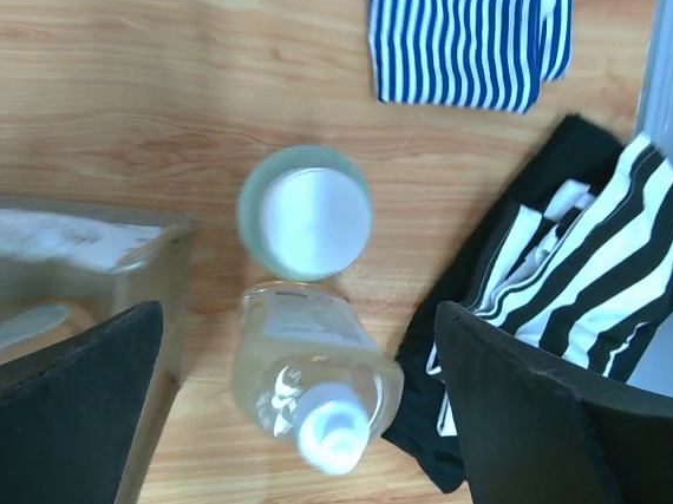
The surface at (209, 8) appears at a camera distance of 31.6 centimetres.
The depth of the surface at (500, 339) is 10.9 centimetres.
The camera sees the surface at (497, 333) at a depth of 11.5 centimetres.
